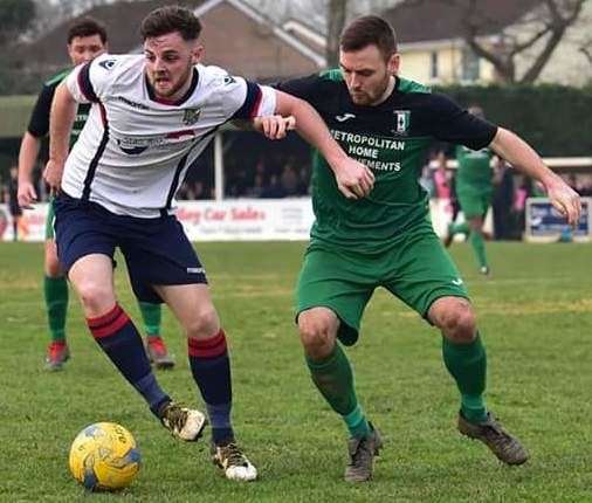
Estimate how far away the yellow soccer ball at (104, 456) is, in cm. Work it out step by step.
Edge pixels: (68, 456), (140, 456)
Actual size: about 30.9 cm
Size in the image = 140 - 68 = 72 px
Focal length: about 2210 px
Distance from the camera = focal length * actual size / size in the image = 2210 * 30.9 / 72 = 948.5 cm
